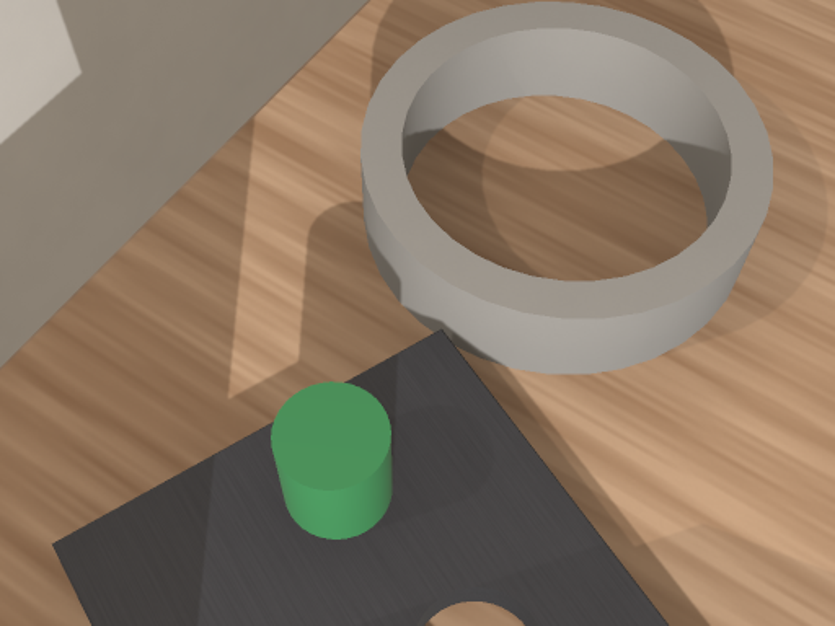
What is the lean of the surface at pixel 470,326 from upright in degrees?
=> 0
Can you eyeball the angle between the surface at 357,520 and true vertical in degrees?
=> 0
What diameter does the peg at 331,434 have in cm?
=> 2
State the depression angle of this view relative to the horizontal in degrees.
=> 58
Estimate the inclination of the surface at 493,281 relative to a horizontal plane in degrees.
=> 0
